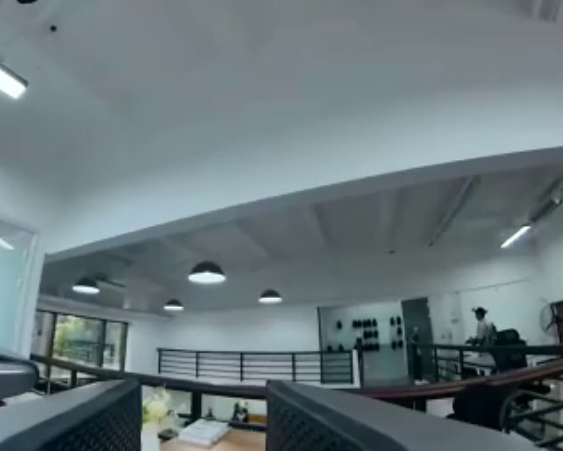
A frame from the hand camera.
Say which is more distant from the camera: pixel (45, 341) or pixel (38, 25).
In terms of distance to the camera, between pixel (45, 341) and pixel (38, 25) the larger belongs to pixel (45, 341).
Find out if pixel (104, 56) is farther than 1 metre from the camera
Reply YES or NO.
YES.
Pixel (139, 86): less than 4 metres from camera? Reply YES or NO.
YES.
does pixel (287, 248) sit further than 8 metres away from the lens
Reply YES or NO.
NO.
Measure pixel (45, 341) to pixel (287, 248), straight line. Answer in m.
The straight-line distance between pixel (45, 341) and pixel (287, 248) is 6.43 metres.
